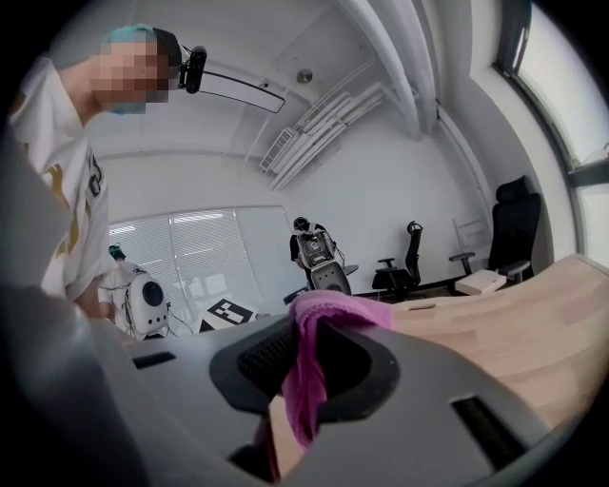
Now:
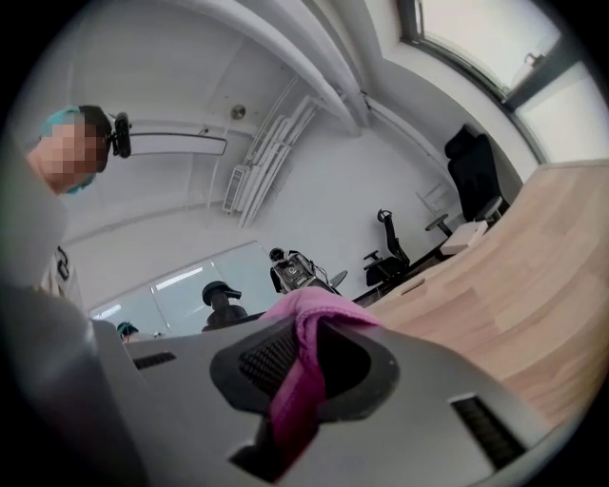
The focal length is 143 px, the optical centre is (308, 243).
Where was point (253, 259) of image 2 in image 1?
[274, 222]
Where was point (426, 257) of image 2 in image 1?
[437, 284]
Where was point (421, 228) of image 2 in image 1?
[444, 255]
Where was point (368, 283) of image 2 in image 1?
[373, 286]
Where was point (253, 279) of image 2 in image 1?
[270, 240]
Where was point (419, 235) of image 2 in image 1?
[439, 260]
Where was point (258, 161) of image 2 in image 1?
[309, 130]
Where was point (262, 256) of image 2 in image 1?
[283, 222]
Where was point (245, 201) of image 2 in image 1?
[283, 164]
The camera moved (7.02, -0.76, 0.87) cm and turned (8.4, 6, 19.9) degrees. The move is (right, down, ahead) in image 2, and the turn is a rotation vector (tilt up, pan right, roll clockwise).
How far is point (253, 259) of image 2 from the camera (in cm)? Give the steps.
In image 1: (274, 222)
Lens distortion: small
With the camera's turn undone = (274, 222) rotated by (-8.4, -6, -19.9) degrees = (257, 258)
Disparity in x = 257 − 253 = 4 px, too small to triangulate
Estimated depth ≈ 274.6 cm
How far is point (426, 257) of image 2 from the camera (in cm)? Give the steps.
In image 1: (437, 284)
Lens distortion: too large to triangulate
Estimated depth ≈ 163.4 cm
